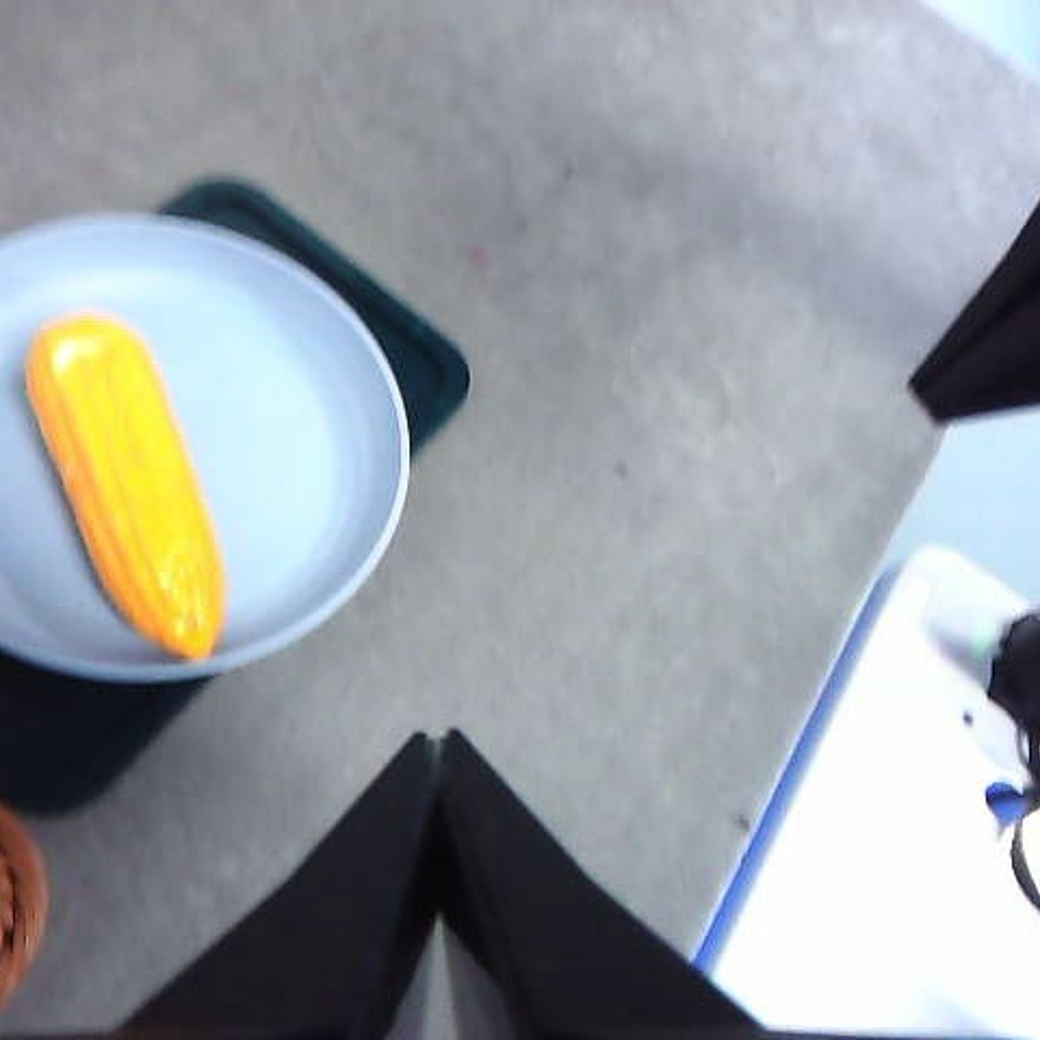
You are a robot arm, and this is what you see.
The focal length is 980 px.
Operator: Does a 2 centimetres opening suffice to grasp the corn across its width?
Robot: no
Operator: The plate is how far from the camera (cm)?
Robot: 44 centimetres
